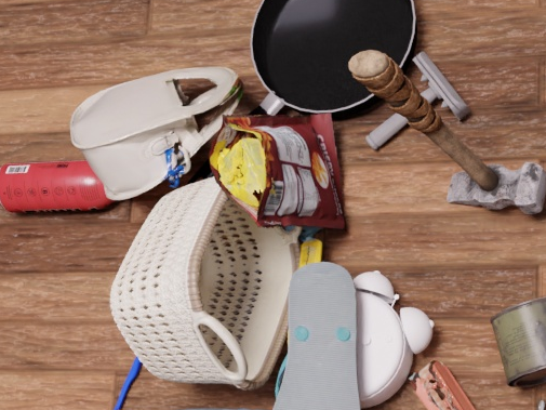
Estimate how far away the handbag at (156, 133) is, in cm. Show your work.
Edges: (71, 141), (241, 94)
Physical span ≈ 20.4 cm
Span in the image = √((241 − 71)² + (141 − 94)²) = 176 px
Focal length ≈ 990 px
Distance from the camera = focal length × physical span ÷ span in the image = 990 × 20.4 ÷ 176 = 114.8 cm
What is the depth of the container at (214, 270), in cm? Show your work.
Edges: (209, 177), (209, 383)
Physical span ≈ 22.3 cm
Span in the image = 383 − 177 = 206 px
Distance from the camera = focal length × physical span ÷ span in the image = 990 × 22.3 ÷ 206 = 107.2 cm
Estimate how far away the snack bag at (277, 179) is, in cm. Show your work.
Edges: (211, 170), (339, 171)
Physical span ≈ 13.8 cm
Span in the image = √((339 − 211)² + (171 − 170)²) = 128 px
Distance from the camera = focal length × physical span ÷ span in the image = 990 × 13.8 ÷ 128 = 106.7 cm
